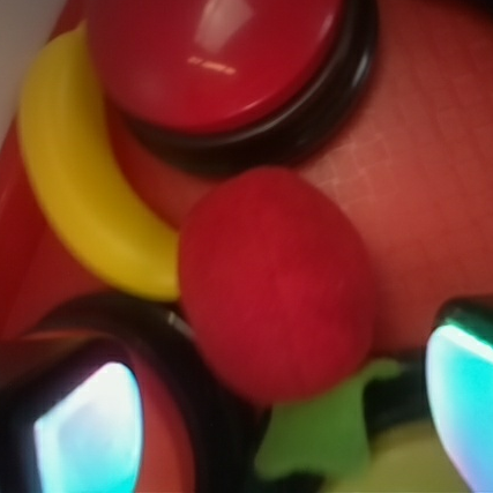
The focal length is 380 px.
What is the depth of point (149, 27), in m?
0.093
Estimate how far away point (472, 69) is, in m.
0.110
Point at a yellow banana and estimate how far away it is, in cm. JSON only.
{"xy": [75, 181], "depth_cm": 10.5}
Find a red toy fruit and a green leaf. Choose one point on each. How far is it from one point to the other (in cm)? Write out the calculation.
Red toy fruit: pixel (276, 282), depth ≈ 7.5 cm
Green leaf: pixel (330, 430), depth ≈ 8.1 cm
Offset across the image ≈ 3.5 cm
Depth offset = 8.1 - 7.5 = 0.6 cm
Total distance = sqrt(offset across the image^2 + depth offset^2) = sqrt(3.5^2 + 0.6^2) = 3.6 cm
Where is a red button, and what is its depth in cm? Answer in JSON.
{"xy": [214, 31], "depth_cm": 9.1}
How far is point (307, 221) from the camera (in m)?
0.080
